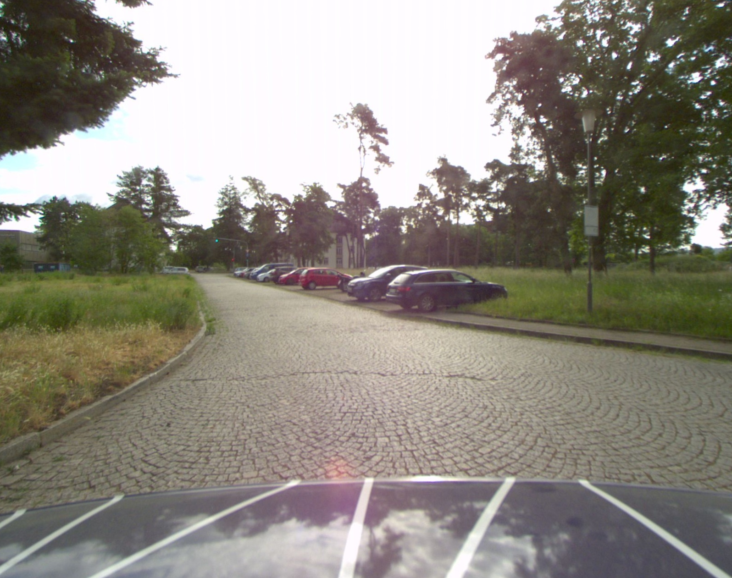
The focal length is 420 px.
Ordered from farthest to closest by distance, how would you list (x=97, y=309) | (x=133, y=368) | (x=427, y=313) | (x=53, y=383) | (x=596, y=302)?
(x=427, y=313) > (x=97, y=309) > (x=596, y=302) > (x=133, y=368) > (x=53, y=383)

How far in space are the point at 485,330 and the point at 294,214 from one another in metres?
62.4

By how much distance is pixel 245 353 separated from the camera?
823 centimetres

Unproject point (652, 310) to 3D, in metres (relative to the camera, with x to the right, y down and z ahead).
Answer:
(6.75, 0.49, 9.79)

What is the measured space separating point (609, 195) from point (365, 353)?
116 ft

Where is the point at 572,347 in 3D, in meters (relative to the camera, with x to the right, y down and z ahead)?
(4.34, 1.22, 8.79)

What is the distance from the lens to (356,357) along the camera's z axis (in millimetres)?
7640

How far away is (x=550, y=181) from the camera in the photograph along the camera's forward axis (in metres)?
29.6

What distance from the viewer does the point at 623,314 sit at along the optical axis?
33.2 ft

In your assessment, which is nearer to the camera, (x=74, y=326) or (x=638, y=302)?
(x=74, y=326)

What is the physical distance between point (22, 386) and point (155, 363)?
192cm

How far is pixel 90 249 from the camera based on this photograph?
55185 mm

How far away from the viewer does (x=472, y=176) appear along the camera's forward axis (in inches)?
2914

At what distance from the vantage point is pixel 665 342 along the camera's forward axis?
866cm

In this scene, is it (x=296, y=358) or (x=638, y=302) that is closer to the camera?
(x=296, y=358)

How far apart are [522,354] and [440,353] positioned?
4.86 feet

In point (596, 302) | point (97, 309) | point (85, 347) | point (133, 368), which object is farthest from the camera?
point (97, 309)

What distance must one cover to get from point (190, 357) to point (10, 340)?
280cm

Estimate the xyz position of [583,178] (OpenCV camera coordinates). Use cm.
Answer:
(1838, -931, 3464)

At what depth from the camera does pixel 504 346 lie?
8.64 metres

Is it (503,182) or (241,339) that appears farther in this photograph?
(503,182)

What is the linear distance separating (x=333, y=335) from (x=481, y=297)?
22.8 ft

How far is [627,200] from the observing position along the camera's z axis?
3592 cm
